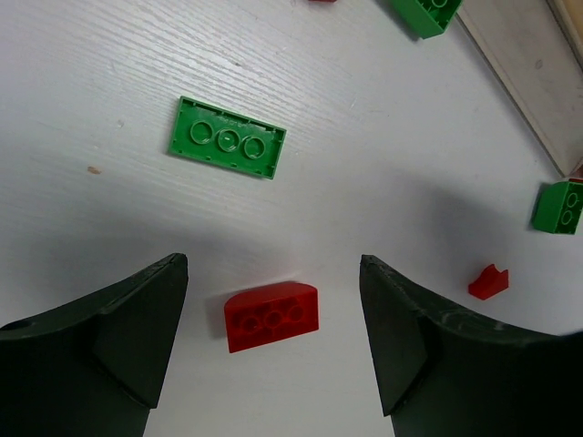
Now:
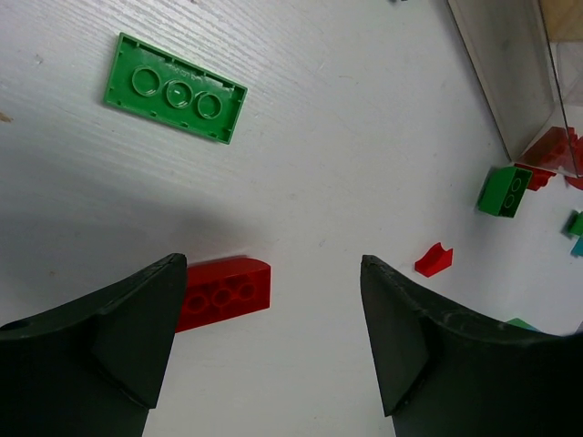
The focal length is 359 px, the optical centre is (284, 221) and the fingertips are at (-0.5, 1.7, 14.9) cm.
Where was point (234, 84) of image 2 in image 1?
[275, 127]
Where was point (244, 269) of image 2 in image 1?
[292, 292]
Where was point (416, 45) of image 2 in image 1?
[444, 76]
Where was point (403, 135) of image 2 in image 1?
[439, 159]
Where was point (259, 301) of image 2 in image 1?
[308, 323]
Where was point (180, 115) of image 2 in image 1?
[230, 157]
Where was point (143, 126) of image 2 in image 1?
[200, 169]
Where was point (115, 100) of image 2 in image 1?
[177, 150]
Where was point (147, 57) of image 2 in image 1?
[201, 113]
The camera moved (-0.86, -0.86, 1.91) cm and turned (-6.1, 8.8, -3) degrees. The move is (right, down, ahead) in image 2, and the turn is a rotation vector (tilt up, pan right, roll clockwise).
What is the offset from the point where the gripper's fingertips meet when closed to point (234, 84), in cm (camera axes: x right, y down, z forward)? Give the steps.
Match in image 1: (275, 127)
Lens distortion: small
Without the rotation = (275, 127) rotated by (6.1, -8.8, 3) degrees = (224, 81)
Parallax in x = 224 − 234 = -10 px
Pixels from centre = 224 − 284 = -60 px
Depth = (focal length × move right − pixels from centre × move ahead) / parallax = (359 × (-0.86) − (-60) × 1.91) / (-10) = (-308.74 − (-114.6)) / (-10) = -194.14 / (-10) = 19.4 cm
Right of the camera = (x − centre x) × depth / focal length = (234 − 284) × 19.4 / 359 = -2.7 cm
Down from the camera = (y − centre y) × depth / focal length = (84 − 221) × 19.4 / 359 = -7.4 cm
Offset = (right, down, depth) − fingertips = (-2.7, -7.4, 19.4) − (-0.5, 1.7, 14.9) = (-2.2, -9.1, 4.5) cm
Would closing now pinch that exact spot? no
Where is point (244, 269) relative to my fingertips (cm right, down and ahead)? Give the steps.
Match in image 1: (292, 292)
Lens distortion: small
Without the rotation = (292, 292) rotated by (6.1, -8.8, 3) degrees = (234, 252)
Parallax in y = 252 − 269 = -17 px
Pixels from centre = 252 − 221 = 31 px
Depth = (focal length × move down − pixels from centre × move ahead) / parallax = (359 × (-0.86) − 31 × 1.91) / (-17) = (-308.74 − 59.21) / (-17) = -367.95 / (-17) = 21.6 cm
Right of the camera = (x − centre x) × depth / focal length = (244 − 284) × 21.6 / 359 = -2.4 cm
Down from the camera = (y − centre y) × depth / focal length = (269 − 221) × 21.6 / 359 = 2.9 cm
Offset = (right, down, depth) − fingertips = (-2.4, 2.9, 21.6) − (-0.5, 1.7, 14.9) = (-1.9, 1.2, 6.7) cm
Would closing now pinch that exact spot? no
